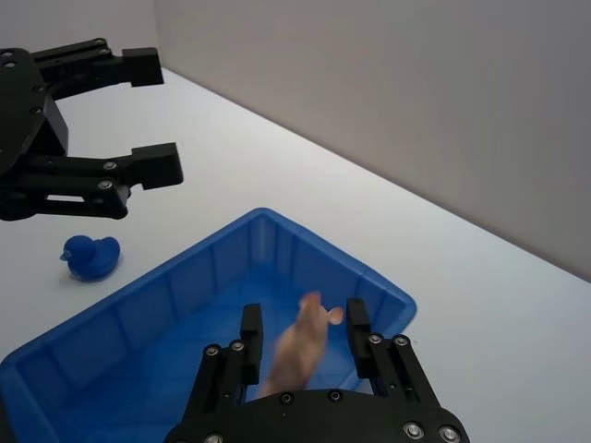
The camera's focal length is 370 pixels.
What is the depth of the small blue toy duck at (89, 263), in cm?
38.7
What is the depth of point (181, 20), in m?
0.741
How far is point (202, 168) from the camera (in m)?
0.539
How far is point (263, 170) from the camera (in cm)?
54.4
